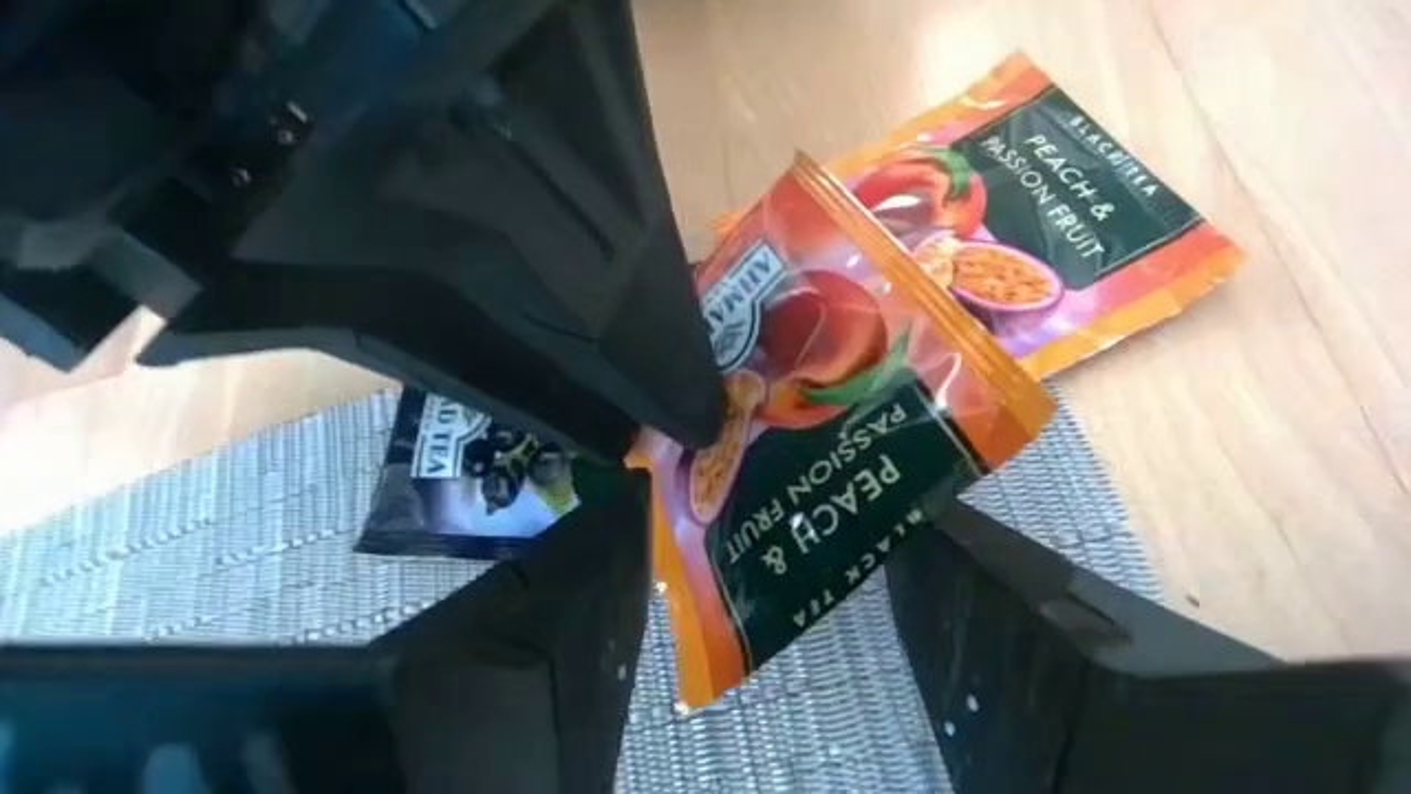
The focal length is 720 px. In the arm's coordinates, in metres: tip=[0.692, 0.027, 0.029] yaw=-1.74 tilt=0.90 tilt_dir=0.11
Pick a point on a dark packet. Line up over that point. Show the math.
Dark packet: pixel (475, 477)
Spot straight below the gripper: (772, 520)
Offset right in the picture: about -0.068 m
Offset up in the picture: about 0.022 m
Picture right, in the arm's axes = (cos(yaw), sin(yaw)) = (cos(-1.74), sin(-1.74)) = (-0.168, -0.986)
Picture up, in the arm's axes = (-sin(yaw), cos(yaw)) = (0.986, -0.168)
Move = offset right * picture right + offset up * picture up = -0.068 * (-0.168, -0.986) + 0.022 * (0.986, -0.168) = (0.033, 0.063) m
Target = tip + move = (0.692, 0.027) + (0.033, 0.063) = (0.725, 0.090) m
Distance to move = sqrt(0.033^2 + 0.063^2) = 0.071 m
Already lined up (within 0.02 m)? 0.071 >= 0.02, so no
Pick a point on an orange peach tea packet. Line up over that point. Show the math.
Orange peach tea packet: pixel (847, 451)
Spot straight below the gripper: (772, 520)
Offset right in the picture: about 0.013 m
Offset up in the picture: about 0.006 m
Picture right, in the arm's axes = (cos(yaw), sin(yaw)) = (cos(-1.74), sin(-1.74)) = (-0.168, -0.986)
Picture up, in the arm's axes = (-sin(yaw), cos(yaw)) = (0.986, -0.168)
Move = offset right * picture right + offset up * picture up = 0.013 * (-0.168, -0.986) + 0.006 * (0.986, -0.168) = (0.004, -0.014) m
Target = tip + move = (0.692, 0.027) + (0.004, -0.014) = (0.696, 0.013) m
Distance to move = sqrt(0.004^2 + (-0.014)^2) = 0.015 m
Already lined up (within 0.02 m)? 0.015 < 0.02, so yes
